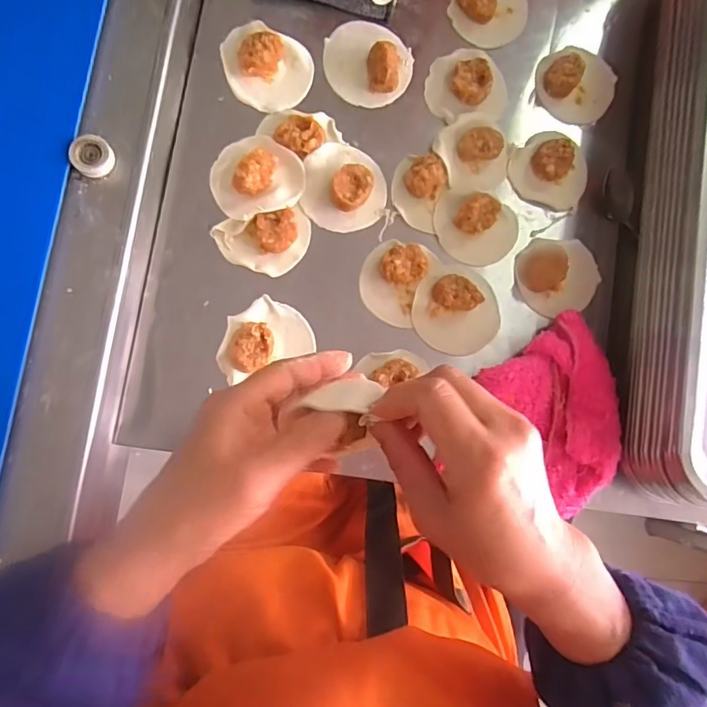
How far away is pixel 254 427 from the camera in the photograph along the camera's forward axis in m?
0.258

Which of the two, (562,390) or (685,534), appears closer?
(562,390)

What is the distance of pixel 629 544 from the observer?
1287 millimetres

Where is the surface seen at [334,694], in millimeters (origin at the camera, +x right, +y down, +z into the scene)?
(-9, 168, 246)

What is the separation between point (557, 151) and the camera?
1.587 feet

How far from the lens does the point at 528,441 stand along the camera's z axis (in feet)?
0.772

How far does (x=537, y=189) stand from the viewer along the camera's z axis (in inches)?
20.06

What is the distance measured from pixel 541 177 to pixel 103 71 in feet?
1.316

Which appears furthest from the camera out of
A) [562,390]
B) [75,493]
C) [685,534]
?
[685,534]

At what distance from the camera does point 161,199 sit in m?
0.438

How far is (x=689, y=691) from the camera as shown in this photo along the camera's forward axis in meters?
0.230

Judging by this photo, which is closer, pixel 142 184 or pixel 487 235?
pixel 142 184

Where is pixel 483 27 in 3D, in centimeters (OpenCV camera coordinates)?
(13.1, -32.8, 50.2)

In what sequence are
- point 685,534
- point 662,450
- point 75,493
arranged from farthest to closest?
point 685,534 > point 662,450 > point 75,493

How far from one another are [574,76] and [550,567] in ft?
1.540

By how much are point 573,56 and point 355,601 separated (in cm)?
54.1

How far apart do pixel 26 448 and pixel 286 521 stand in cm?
23.0

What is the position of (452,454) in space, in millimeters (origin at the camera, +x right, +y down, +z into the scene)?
(45, 46, 226)

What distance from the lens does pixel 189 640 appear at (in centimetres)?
36.2

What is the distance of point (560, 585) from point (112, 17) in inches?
19.75

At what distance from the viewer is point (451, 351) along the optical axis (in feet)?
1.535

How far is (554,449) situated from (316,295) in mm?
256

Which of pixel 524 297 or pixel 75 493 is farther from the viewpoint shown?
pixel 524 297
